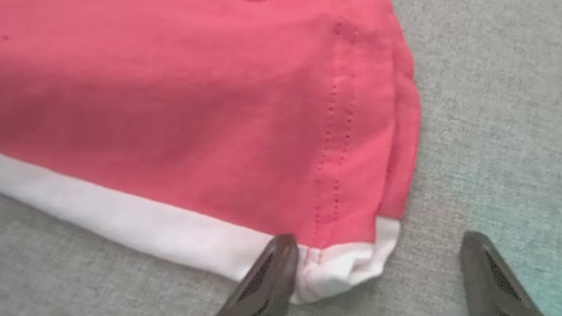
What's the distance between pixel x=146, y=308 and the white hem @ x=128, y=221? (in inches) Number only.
0.9
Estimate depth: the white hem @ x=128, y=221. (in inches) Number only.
4.3
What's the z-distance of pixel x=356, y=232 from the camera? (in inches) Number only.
3.8
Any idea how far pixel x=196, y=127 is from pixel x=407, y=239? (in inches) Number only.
2.3
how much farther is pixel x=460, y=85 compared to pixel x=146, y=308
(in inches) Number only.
1.3
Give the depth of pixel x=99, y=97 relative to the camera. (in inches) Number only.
4.4
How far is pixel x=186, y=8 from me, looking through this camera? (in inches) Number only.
5.1
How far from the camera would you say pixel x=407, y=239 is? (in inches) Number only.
3.9
